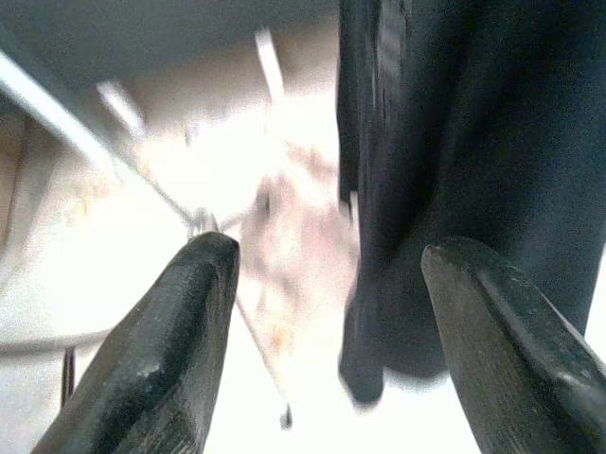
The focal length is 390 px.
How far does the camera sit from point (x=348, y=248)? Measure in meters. 0.708
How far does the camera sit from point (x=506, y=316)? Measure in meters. 0.065
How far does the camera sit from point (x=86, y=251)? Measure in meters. 0.809
